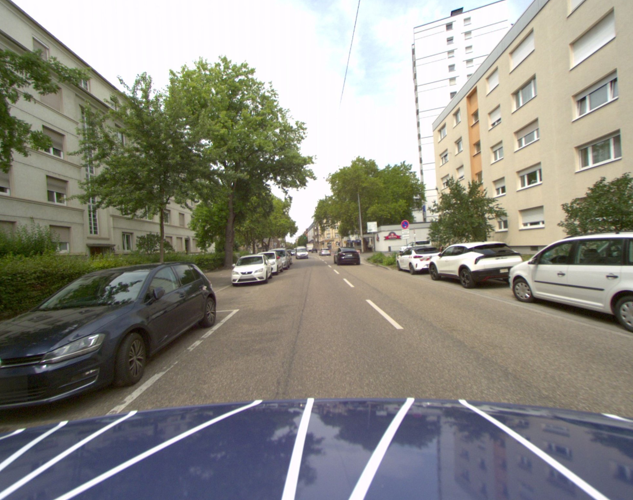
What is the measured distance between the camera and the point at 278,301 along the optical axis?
9.43m

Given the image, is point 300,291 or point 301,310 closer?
point 301,310

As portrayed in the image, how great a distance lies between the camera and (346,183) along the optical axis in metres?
52.7

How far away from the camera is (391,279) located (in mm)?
13007

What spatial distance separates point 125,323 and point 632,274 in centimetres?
751

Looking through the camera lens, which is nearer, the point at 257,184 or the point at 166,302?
the point at 166,302

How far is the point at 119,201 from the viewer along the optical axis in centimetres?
1170

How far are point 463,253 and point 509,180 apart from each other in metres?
15.8

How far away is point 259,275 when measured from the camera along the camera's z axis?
1352 cm

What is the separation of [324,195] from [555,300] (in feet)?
200

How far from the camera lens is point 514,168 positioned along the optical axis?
70.2ft

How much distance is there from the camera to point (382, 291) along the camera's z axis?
979 cm

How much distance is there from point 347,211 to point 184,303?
49836mm

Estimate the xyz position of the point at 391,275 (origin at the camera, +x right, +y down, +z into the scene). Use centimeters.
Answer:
(370, 127, 1470)

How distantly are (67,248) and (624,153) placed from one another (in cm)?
3063

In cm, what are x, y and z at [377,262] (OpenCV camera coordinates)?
(473, 97, 2319)

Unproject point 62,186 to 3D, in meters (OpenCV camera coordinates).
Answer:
(-16.29, -4.01, 18.58)

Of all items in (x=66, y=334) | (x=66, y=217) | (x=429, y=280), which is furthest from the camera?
(x=66, y=217)

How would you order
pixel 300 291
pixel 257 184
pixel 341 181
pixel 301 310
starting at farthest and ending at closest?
pixel 341 181
pixel 257 184
pixel 300 291
pixel 301 310

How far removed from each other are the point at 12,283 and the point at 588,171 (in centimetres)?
2386

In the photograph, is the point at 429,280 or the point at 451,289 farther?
the point at 429,280

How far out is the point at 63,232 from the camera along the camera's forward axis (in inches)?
729

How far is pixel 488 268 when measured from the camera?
944 cm
